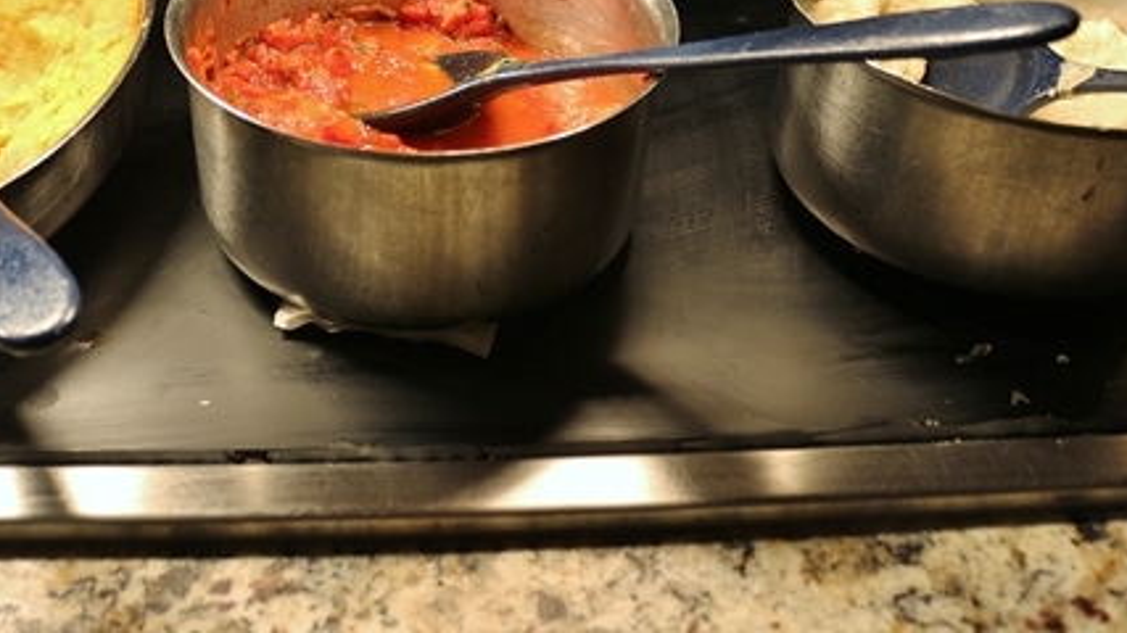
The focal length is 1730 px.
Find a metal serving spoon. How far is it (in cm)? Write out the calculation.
Pixel: (740, 51)
Endpoints: (360, 114), (1072, 14)
Size in the image = sqrt((1072 - 360)^2 + (114 - 14)^2) = 719 px
Physical size ≈ 23.5 cm
Distance from the camera = focal length * physical size / size in the image = 1730 * 23.5 / 719 = 56.5 cm
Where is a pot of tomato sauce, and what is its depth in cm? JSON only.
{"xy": [376, 51], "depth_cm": 70.3}
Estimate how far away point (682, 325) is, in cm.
62.5
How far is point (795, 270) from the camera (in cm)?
65.0
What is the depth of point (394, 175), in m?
0.563
